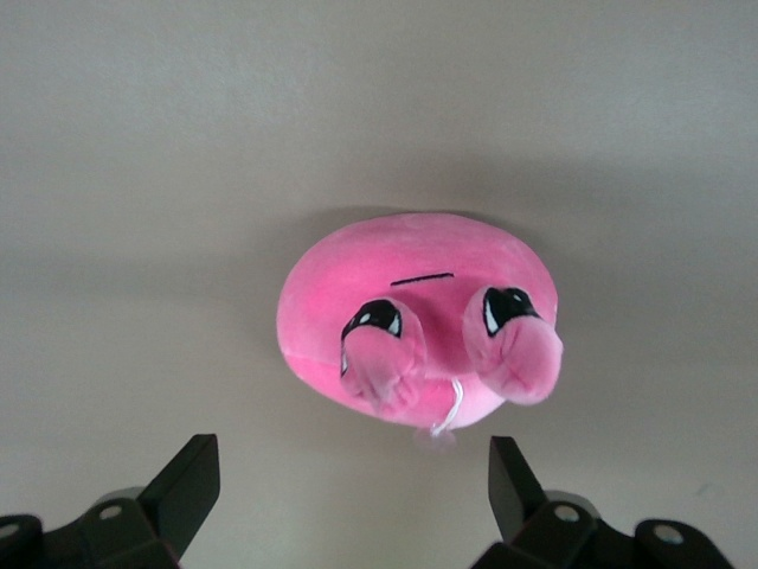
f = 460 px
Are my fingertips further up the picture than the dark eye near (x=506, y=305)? no
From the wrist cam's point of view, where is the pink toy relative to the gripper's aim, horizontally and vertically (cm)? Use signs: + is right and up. 2.1, 4.3
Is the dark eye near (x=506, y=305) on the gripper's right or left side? right
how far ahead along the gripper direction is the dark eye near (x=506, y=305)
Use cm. 5.7
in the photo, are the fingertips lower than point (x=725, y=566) no
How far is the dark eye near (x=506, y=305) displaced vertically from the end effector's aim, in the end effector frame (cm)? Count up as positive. 5.0
